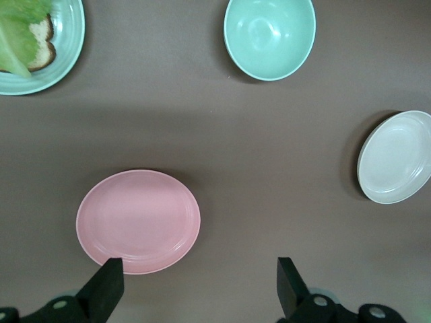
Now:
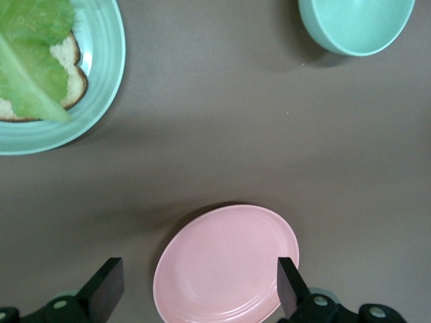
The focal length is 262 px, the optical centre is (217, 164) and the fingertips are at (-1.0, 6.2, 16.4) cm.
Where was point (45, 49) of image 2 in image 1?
[25, 25]
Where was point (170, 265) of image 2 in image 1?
[94, 205]
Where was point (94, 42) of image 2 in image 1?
[65, 27]
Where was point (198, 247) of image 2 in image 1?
[120, 196]
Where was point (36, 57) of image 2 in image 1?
[17, 29]
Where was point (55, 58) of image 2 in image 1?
[32, 32]
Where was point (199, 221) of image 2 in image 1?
[123, 175]
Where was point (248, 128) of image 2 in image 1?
[177, 116]
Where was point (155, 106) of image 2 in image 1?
[105, 83]
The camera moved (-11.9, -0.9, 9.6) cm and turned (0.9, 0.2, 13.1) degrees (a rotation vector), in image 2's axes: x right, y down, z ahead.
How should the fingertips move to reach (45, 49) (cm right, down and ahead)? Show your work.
In image 1: (25, 25)
Lens distortion: small
With the camera's turn undone = (25, 25) rotated by (-0.9, -0.2, -13.1) degrees = (-1, 77)
Parallax in x = -1 - 45 = -46 px
Pixels from centre = -1 - 217 = -218 px
Depth = (focal length * move right - pixels from centre * move ahead) / parallax = (262 * (-11.9) - (-218) * 9.6) / (-46) = (-3117.8 - (-2092.8)) / (-46) = -1025 / (-46) = 22.3 cm
Right of the camera ≈ -14.8 cm
Down from the camera ≈ -10.0 cm
Offset = (right, down, depth) - fingertips = (-14.8, -10.0, 22.3) - (-1.0, 6.2, 16.4) = (-13.8, -16.2, 5.9) cm
Between the fingers? no
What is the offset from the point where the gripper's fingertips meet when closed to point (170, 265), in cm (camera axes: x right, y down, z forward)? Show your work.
In image 1: (94, 205)
Lens distortion: small
With the camera's turn undone = (94, 205) rotated by (-0.9, -0.2, -13.1) degrees = (106, 236)
Parallax in x = 106 - 170 = -64 px
Pixels from centre = 106 - 217 = -111 px
Depth = (focal length * move right - pixels from centre * move ahead) / parallax = (262 * (-11.9) - (-111) * 9.6) / (-64) = (-3117.8 - (-1065.6)) / (-64) = -2052.2 / (-64) = 32.1 cm
Right of the camera ≈ -5.8 cm
Down from the camera ≈ 12.5 cm
Offset = (right, down, depth) - fingertips = (-5.8, 12.5, 32.1) - (-1.0, 6.2, 16.4) = (-4.8, 6.3, 15.7) cm
Between the fingers? no
